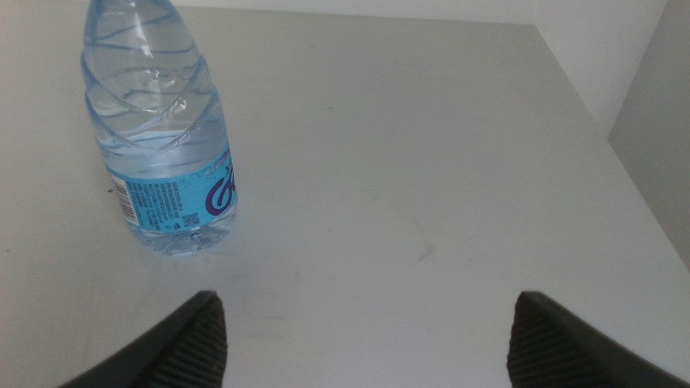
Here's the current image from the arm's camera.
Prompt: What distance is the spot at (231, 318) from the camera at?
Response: 25.9 cm

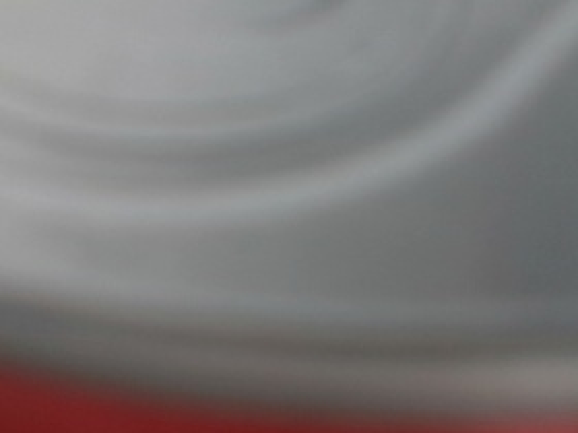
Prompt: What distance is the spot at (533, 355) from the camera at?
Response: 22.2 cm

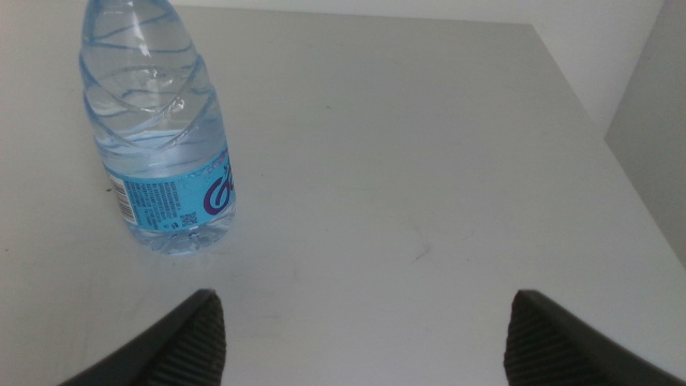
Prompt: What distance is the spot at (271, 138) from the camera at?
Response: 38.4 cm

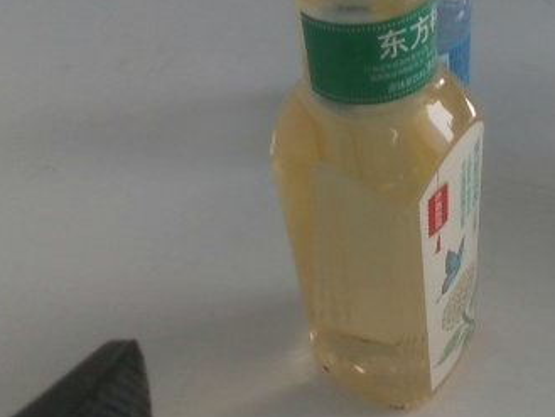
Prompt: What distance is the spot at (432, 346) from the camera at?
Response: 29.2 cm

